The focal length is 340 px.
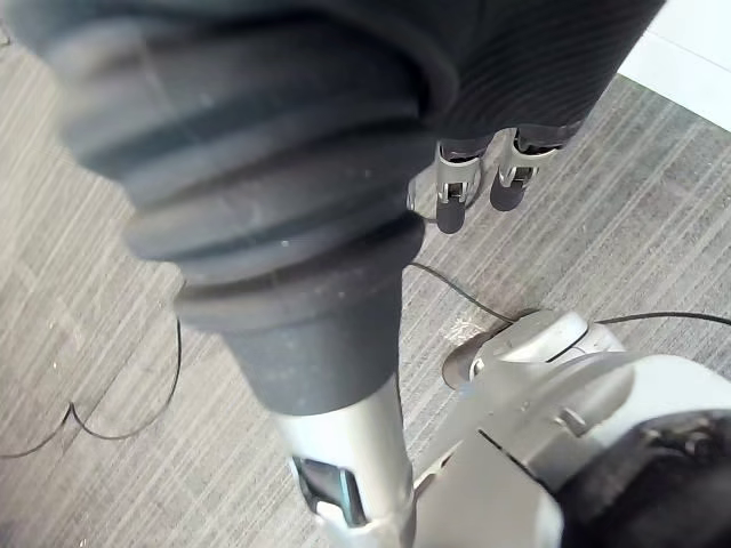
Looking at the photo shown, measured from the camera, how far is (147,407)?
0.69m

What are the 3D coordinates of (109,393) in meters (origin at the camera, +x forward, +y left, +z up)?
(0.709, 0.507, -0.218)

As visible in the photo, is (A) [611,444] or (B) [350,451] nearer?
(B) [350,451]

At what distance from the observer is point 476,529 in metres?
0.13

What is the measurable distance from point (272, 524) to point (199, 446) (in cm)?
20.0

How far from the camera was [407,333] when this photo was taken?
25.01 inches

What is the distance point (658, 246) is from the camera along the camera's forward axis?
560 millimetres

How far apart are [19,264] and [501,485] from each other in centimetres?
102.7

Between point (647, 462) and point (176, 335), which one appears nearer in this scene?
point (647, 462)

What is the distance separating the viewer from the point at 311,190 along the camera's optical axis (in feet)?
0.16

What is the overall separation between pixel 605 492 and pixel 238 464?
0.67 metres

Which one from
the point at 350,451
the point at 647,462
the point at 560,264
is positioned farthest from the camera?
the point at 560,264

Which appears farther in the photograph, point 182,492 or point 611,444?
point 182,492

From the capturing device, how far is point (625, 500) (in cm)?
11.4

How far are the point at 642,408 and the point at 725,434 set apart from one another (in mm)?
25

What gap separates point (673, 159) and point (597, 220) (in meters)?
0.14

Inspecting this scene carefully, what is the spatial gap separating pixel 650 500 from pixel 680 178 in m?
0.64

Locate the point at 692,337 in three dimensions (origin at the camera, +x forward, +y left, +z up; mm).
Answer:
(558, -547, -82)

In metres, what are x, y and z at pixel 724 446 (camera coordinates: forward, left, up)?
(0.106, -0.116, -0.051)

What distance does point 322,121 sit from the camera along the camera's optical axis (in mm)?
50

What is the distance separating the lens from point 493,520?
132mm

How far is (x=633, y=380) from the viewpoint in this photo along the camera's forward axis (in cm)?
14.3

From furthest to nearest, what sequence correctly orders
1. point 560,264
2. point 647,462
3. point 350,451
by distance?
point 560,264, point 647,462, point 350,451
